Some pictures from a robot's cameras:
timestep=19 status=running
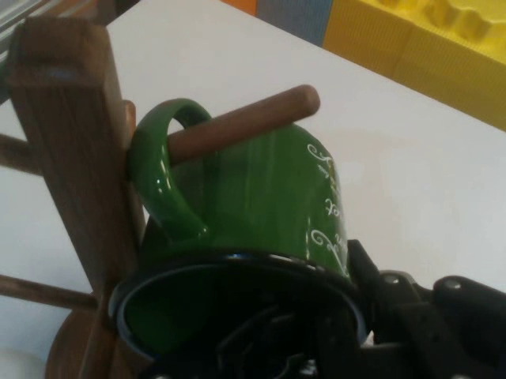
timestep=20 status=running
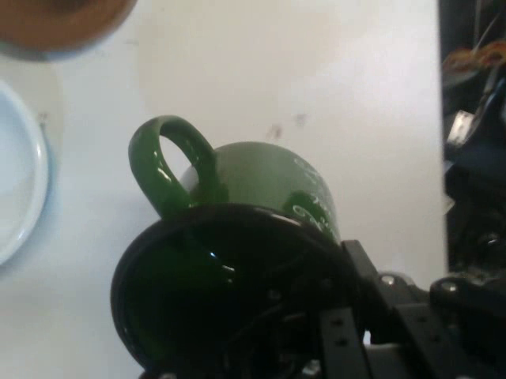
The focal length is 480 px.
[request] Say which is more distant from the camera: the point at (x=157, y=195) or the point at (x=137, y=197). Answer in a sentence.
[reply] Of the point at (x=157, y=195) and the point at (x=137, y=197), the more remote from the camera is the point at (x=137, y=197).
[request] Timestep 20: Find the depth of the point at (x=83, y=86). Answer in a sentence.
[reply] The range from the camera to the point at (x=83, y=86) is 36.6 cm.
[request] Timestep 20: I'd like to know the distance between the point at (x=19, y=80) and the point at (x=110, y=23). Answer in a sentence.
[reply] The point at (x=19, y=80) and the point at (x=110, y=23) sit about 8.2 cm from each other.
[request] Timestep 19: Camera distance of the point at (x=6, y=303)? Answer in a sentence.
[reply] From the lens, the point at (x=6, y=303) is about 39.1 cm away.
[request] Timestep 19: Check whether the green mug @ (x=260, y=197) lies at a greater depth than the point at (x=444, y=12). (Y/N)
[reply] N
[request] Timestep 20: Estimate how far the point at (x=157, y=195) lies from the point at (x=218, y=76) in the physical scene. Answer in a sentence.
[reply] The point at (x=157, y=195) lies at a distance from the point at (x=218, y=76) of about 24.0 cm.
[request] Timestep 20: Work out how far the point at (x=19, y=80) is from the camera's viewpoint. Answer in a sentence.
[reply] The distance from the camera to the point at (x=19, y=80) comes out to 36.6 cm.
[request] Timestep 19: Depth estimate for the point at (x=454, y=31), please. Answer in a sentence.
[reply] The distance between the lens and the point at (x=454, y=31) is 86.7 cm.
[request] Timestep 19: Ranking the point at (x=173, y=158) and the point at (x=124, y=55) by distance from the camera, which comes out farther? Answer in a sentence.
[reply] Between the point at (x=124, y=55) and the point at (x=173, y=158), the one that lies farther from the camera is the point at (x=124, y=55).
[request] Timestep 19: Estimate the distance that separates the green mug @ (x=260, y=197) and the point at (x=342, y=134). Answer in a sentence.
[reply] As the crow flies, the green mug @ (x=260, y=197) to the point at (x=342, y=134) is 40.4 cm.
